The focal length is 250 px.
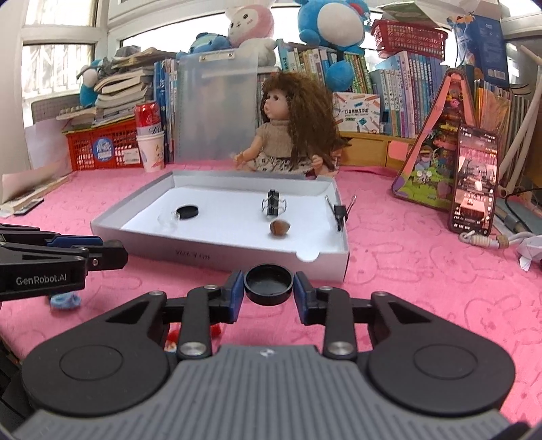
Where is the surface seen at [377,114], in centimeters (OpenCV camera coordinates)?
(26.7, -24.5, 53.8)

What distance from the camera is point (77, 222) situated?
342 millimetres

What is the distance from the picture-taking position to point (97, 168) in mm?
697

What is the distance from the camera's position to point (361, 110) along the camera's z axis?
543 mm

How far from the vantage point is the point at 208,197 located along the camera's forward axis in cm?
42.1

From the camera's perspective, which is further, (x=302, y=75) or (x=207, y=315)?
(x=302, y=75)

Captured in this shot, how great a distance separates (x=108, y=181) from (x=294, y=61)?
0.573 metres

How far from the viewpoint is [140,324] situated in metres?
0.063

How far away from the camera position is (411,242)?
290mm

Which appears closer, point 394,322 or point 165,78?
point 394,322

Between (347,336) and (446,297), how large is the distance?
0.211 metres

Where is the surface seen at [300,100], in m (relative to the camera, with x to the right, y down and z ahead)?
(0.064, -0.219, 0.446)

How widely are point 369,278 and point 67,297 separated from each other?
0.991 ft

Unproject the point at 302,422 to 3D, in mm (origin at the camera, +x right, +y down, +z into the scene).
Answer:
(6, 38, 34)

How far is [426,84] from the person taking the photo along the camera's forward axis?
49.7 centimetres

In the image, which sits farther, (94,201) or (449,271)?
(94,201)

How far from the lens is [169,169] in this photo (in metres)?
0.622

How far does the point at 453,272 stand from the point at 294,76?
436 millimetres

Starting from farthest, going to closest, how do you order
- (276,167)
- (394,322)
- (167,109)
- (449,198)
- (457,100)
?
1. (167,109)
2. (276,167)
3. (449,198)
4. (457,100)
5. (394,322)

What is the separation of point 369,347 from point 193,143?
62.6 centimetres

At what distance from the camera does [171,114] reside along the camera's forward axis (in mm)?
613

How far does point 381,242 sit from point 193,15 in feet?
3.009

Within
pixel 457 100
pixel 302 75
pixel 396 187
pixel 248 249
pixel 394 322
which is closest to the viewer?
pixel 394 322
